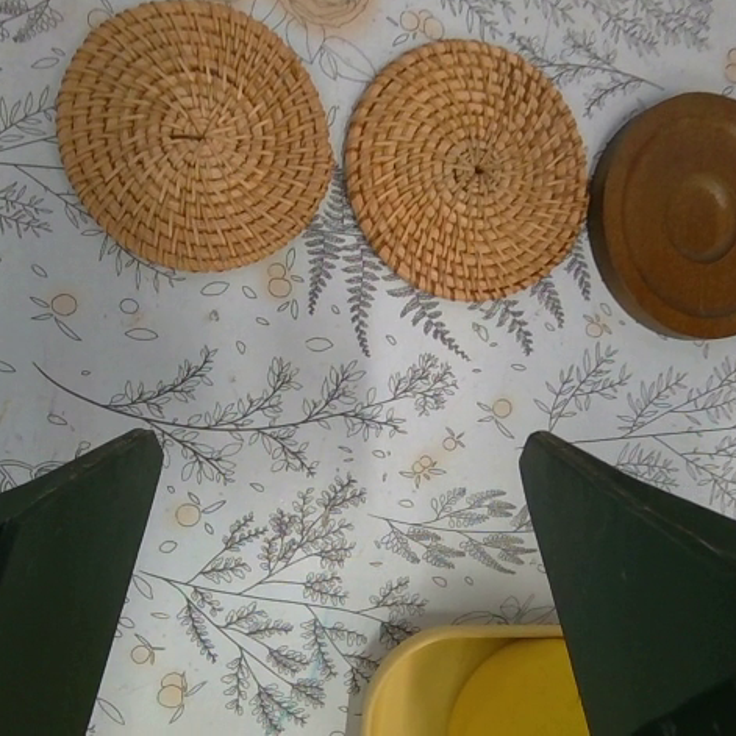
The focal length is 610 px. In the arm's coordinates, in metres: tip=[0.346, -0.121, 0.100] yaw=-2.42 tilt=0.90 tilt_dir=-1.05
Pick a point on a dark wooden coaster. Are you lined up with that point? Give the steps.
Dark wooden coaster: at (696, 196)
Going straight down, the gripper lands at: (285, 417)
Offset right in the picture ≈ 0.184 m
Offset up in the picture ≈ 0.097 m
Picture right, in the arm's axes = (cos(yaw), sin(yaw)) = (cos(-2.42), sin(-2.42)) = (-0.751, -0.661)
Picture up, in the arm's axes = (-sin(yaw), cos(yaw)) = (0.661, -0.751)
Move = offset right × picture right + offset up × picture up = 0.184 × (-0.751, -0.661) + 0.097 × (0.661, -0.751) = (-0.074, -0.194) m
New position = tip + move = (0.346, -0.121) + (-0.074, -0.194) = (0.272, -0.315) m
Distance to move = √((-0.074)² + (-0.194)²) = 0.208 m
Lined up (within 0.02 m)? 0.208 ≥ 0.02, so no
